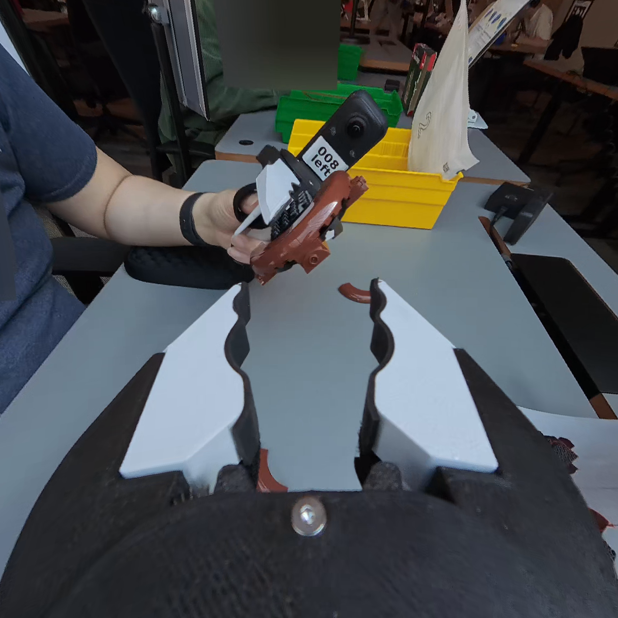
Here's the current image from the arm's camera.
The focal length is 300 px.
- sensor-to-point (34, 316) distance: 0.324 meters.
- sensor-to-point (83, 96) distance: 2.298 meters.
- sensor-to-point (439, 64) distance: 0.494 meters.
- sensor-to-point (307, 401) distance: 0.301 meters.
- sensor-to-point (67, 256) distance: 0.540 meters.
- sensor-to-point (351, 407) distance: 0.299 meters.
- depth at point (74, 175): 0.355 meters.
